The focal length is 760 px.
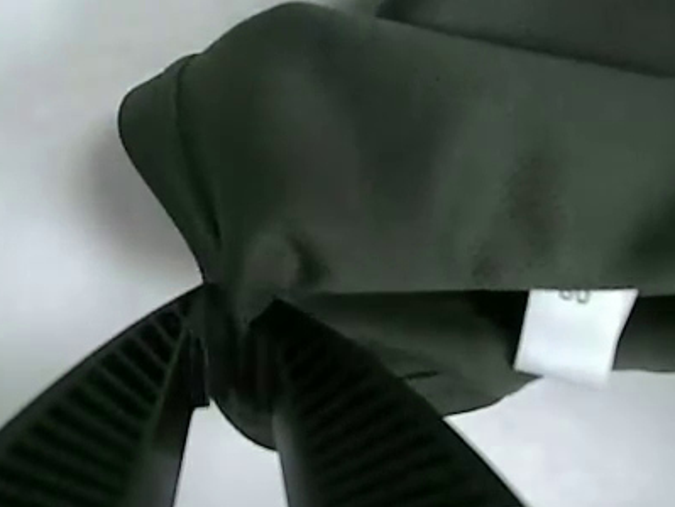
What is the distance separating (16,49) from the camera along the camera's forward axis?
0.165m

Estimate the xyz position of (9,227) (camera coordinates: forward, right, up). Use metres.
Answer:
(0.182, -0.080, 0.006)

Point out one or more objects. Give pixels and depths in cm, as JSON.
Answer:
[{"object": "white tag", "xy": [572, 333], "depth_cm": 17.0}]

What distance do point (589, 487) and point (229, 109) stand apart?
146 mm

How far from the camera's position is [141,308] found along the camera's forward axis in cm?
19.2

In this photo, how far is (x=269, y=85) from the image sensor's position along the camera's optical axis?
0.134 metres

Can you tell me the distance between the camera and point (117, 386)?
0.105m

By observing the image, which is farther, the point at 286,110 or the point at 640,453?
the point at 640,453

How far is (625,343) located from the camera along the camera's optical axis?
18.0 cm

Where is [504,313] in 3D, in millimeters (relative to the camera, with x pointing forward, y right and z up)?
(177, 37, -13)

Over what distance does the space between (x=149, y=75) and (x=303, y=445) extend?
0.335ft

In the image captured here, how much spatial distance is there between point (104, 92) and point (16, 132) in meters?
0.024

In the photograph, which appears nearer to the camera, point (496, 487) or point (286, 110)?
point (496, 487)

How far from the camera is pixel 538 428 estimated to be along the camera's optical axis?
20.7cm

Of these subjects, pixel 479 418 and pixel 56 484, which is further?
pixel 479 418

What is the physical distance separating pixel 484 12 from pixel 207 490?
0.478 feet

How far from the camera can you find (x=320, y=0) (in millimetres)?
162

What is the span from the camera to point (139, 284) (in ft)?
0.620
